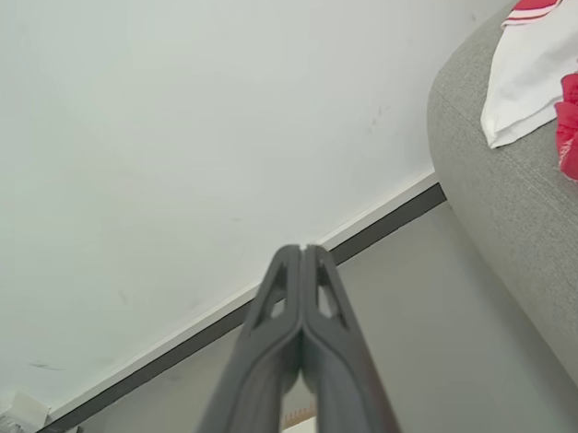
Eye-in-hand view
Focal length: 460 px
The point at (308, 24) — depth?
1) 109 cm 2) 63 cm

2

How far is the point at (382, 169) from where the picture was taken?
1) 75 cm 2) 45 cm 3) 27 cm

1

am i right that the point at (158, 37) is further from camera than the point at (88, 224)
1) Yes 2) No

2

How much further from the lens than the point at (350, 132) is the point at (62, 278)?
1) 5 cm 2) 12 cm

2

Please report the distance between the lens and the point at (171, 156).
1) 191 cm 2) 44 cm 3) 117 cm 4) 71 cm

4

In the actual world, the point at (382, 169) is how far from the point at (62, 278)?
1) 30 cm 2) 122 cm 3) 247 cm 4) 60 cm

4

